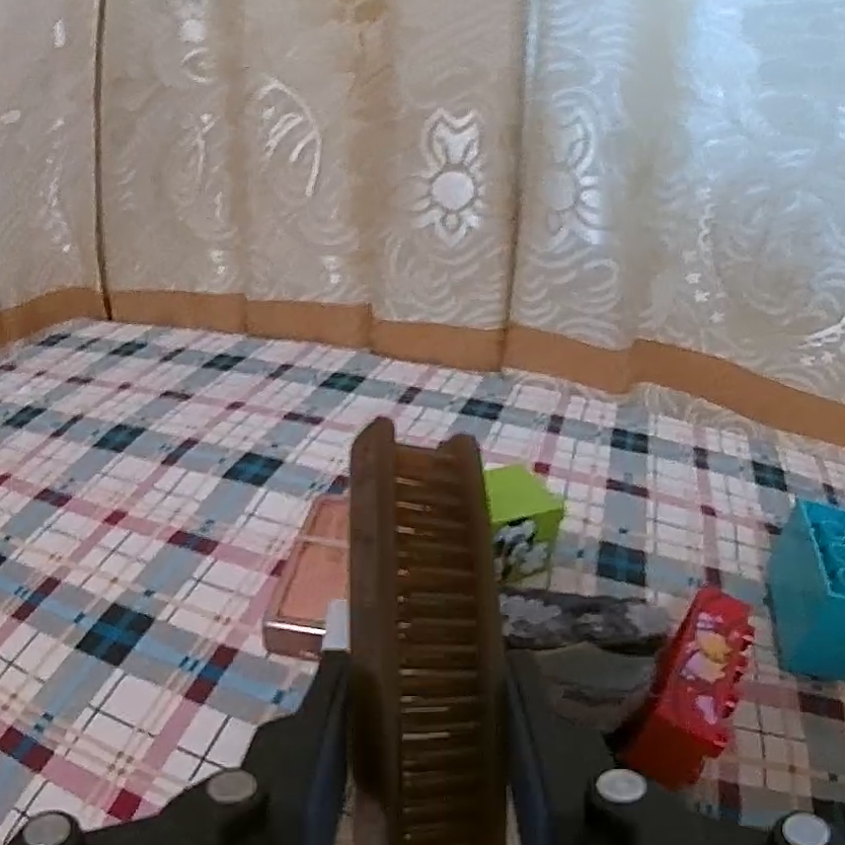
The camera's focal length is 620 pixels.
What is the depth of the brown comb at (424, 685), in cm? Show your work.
Actual span ≈ 2.6 cm
Edges: (353, 686), (498, 685)
Span in the image = √((498 - 353)² + (686 - 685)²) = 145 px
Depth = focal length × actual span / span in the image = 620 × 2.6 / 145 = 11.1 cm
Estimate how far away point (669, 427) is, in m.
0.347
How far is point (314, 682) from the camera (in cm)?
10.3
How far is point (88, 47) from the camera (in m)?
0.294
